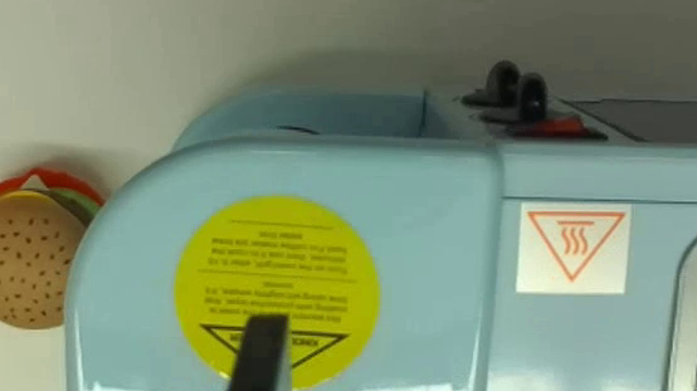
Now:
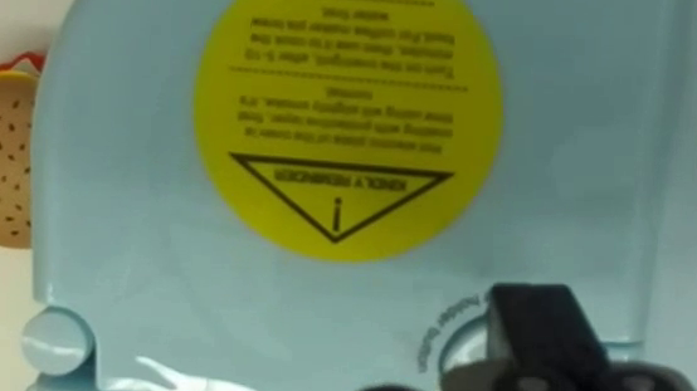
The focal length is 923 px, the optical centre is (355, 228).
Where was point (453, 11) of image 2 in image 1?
[345, 232]
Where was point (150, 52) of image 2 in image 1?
[145, 260]
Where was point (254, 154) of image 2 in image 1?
[216, 324]
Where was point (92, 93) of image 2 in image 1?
[106, 287]
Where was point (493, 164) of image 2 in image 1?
[375, 327]
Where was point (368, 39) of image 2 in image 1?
[289, 251]
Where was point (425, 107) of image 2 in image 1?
[329, 293]
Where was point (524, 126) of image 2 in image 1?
[394, 303]
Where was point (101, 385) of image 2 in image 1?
out of view
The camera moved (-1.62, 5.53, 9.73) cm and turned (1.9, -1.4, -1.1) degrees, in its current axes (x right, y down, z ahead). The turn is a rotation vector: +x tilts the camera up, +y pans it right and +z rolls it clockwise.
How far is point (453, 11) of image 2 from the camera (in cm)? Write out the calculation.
Same point in image 1: (345, 232)
Lens distortion: small
Corrected for the turn = (345, 232) rotated by (-1.9, 1.4, 1.1) degrees = (367, 263)
Disparity in y = 263 − 11 = 252 px
Pixels from centre = 263 − 228 = 35 px
Depth = (focal length × move down − pixels from centre × move ahead) / disparity = (923 × 5.53 − 35 × 9.73) / 252 = (5104.19 − 340.55) / 252 = 4763.64 / 252 = 18.9 cm
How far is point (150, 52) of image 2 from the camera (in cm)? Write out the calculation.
Same point in image 1: (145, 260)
Lens distortion: small
Corrected for the turn = (145, 260) rotated by (-1.9, 1.4, 1.1) degrees = (167, 287)
Disparity in y = 287 − 52 = 235 px
Pixels from centre = 287 − 228 = 59 px
Depth = (focal length × move down − pixels from centre × move ahead) / disparity = (923 × 5.53 − 59 × 9.73) / 235 = (5104.19 − 574.07) / 235 = 4530.12 / 235 = 19.3 cm
